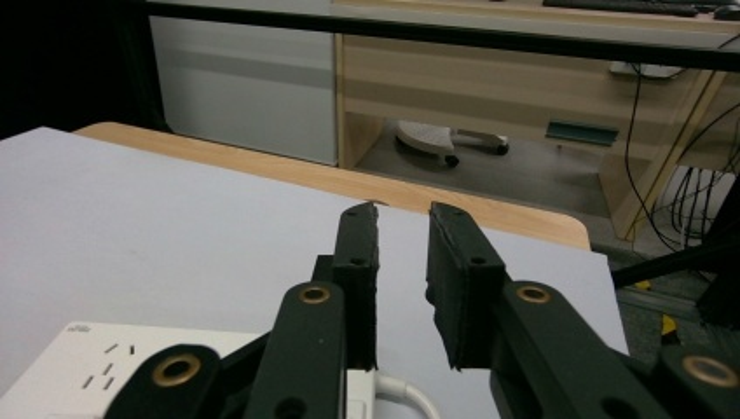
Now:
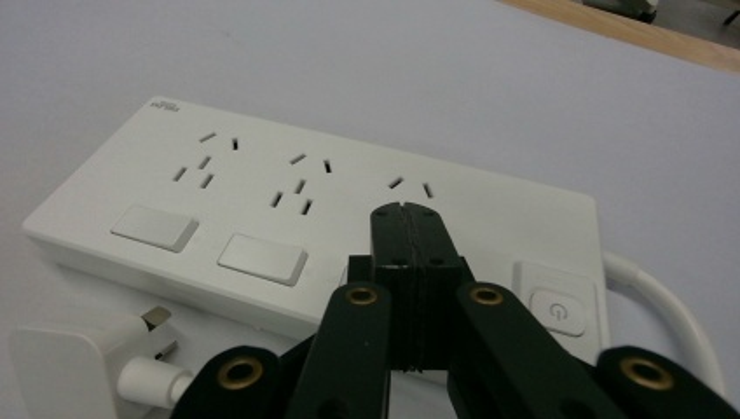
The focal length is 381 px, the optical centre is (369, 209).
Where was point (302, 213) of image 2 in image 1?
hidden
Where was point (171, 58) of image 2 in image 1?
[87, 280]
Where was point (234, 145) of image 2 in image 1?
[131, 351]
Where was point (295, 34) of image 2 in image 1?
[188, 244]
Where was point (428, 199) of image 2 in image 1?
hidden
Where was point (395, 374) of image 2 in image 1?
out of view
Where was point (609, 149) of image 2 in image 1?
[405, 298]
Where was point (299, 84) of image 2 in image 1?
[188, 286]
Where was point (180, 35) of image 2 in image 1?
[95, 259]
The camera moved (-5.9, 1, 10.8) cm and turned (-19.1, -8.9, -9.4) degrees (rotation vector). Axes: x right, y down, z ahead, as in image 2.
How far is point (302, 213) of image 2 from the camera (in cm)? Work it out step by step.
In image 1: hidden, so can't triangulate
Estimated depth ≈ 14.8 cm
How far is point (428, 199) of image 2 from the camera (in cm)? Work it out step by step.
In image 1: hidden, so can't triangulate
Estimated depth ≈ 15.4 cm
